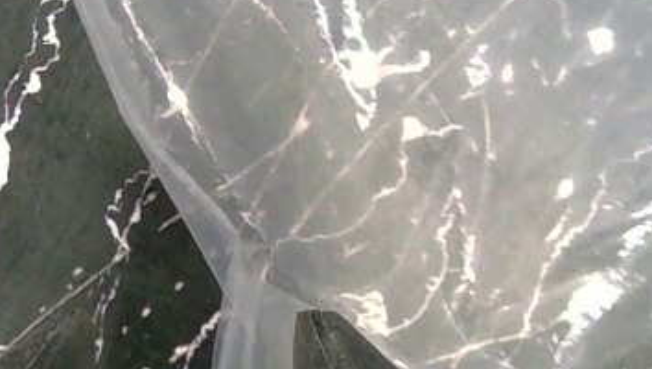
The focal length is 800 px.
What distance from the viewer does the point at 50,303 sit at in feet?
0.627

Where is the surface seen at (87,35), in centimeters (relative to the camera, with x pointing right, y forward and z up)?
(-5.8, 19.1, 3.6)

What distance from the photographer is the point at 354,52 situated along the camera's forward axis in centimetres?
19.6

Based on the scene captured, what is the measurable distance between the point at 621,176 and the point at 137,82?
119 millimetres

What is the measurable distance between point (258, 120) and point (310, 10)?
2.9 cm

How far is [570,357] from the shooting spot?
201 mm

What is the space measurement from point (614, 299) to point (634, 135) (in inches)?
1.56

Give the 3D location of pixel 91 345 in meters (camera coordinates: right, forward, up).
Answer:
(-0.058, 0.191, -0.040)

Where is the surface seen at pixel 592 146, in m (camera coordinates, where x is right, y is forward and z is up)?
(0.063, 0.200, 0.009)

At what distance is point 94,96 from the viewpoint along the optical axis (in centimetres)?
19.1

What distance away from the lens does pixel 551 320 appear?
7.88 inches

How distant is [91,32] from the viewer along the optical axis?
191 millimetres

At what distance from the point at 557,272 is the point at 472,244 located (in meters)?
0.022

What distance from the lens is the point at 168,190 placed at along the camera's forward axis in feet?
0.633

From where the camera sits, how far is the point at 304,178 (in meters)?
0.195

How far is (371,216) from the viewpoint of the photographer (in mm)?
197
